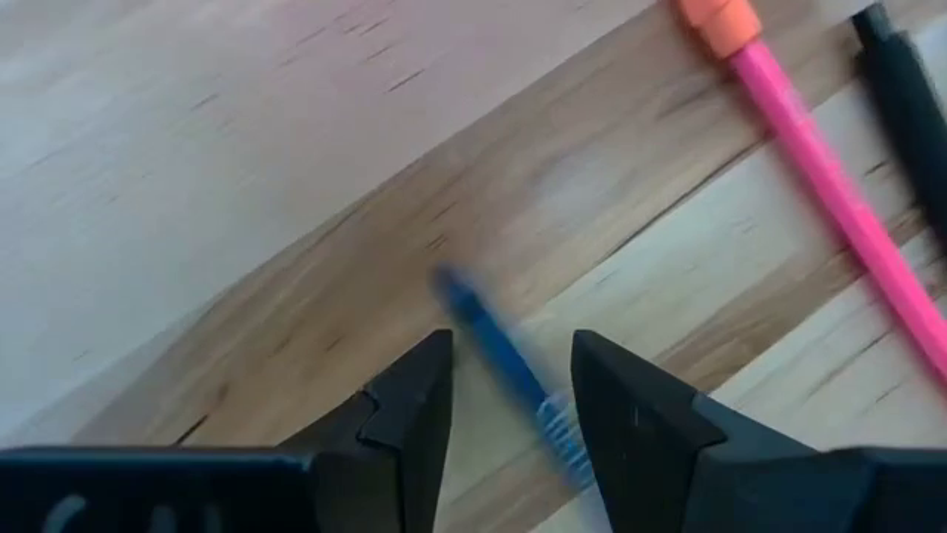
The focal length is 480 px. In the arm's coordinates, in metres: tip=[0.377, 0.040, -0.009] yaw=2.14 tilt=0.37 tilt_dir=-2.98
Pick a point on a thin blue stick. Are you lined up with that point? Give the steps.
Thin blue stick: pixel (502, 357)
Going straight down, the gripper lands at: (518, 352)
Gap right in the image ≈ -0.004 m
Gap up in the image ≈ -0.001 m
Image right, in the arm's axes = (cos(yaw), sin(yaw)) = (cos(2.14), sin(2.14)) = (-0.539, 0.842)
Image up, in the arm's axes = (-sin(yaw), cos(yaw)) = (-0.842, -0.539)
Move = gap right * image right + gap up * image up = -0.004 * (-0.539, 0.842) + (-0.001) * (-0.842, -0.539) = (0.003, -0.003) m
Target = tip + move = (0.377, 0.040) + (0.003, -0.003) = (0.380, 0.037) m
Distance to move = sqrt(0.003^2 + (-0.003)^2) = 0.004 m
Lined up (within 0.02 m)? 0.004 < 0.02, so yes
